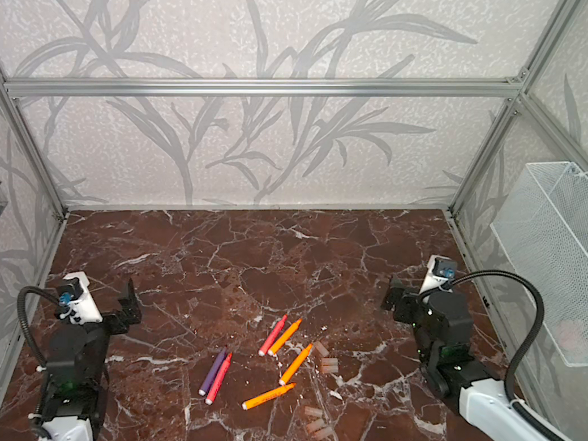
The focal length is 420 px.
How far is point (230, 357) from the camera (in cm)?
93.5
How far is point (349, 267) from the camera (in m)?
1.103
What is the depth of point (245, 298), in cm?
104.3
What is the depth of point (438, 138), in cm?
111.3
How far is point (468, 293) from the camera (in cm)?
105.5
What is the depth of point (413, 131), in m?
1.090
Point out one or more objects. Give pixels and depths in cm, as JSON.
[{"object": "orange highlighter upper pair", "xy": [273, 350], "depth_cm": 94.4}, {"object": "translucent pen cap lowest", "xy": [317, 425], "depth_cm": 84.1}, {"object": "purple highlighter pen", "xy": [219, 358], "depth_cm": 92.9}, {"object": "pink highlighter upper pair", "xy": [283, 319], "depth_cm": 99.9}, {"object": "pink highlighter beside purple", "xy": [226, 367], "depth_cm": 91.5}]
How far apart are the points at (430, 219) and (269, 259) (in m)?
0.503
